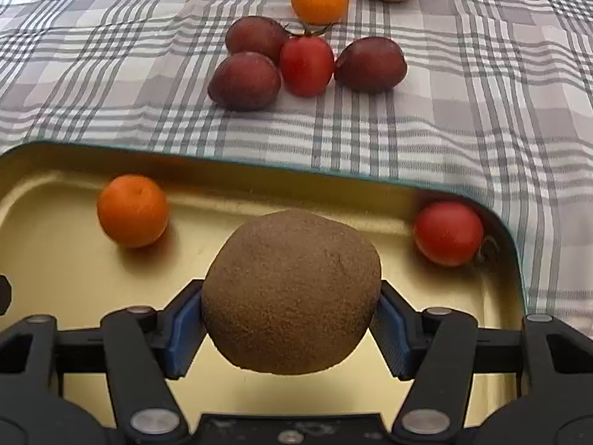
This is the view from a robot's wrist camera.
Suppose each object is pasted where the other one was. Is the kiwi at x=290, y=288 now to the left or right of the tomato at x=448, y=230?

Right

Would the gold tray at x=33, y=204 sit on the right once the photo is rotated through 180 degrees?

Yes

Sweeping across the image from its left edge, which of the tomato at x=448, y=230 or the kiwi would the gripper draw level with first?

The kiwi

